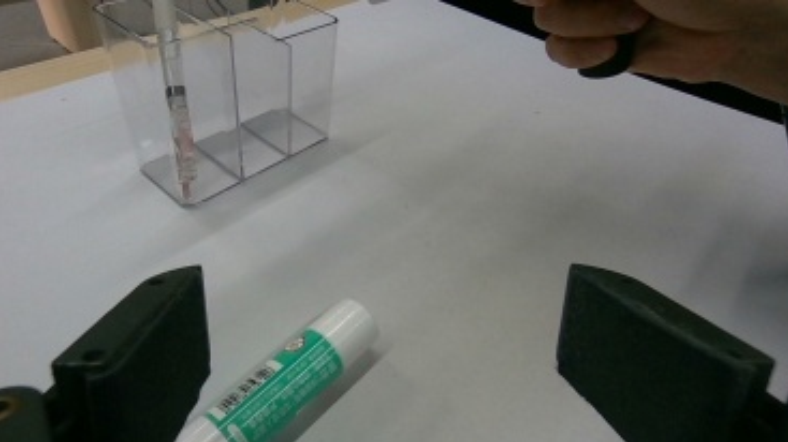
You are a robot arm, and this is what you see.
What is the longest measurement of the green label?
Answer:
5.3 cm
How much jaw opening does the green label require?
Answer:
2.3 cm
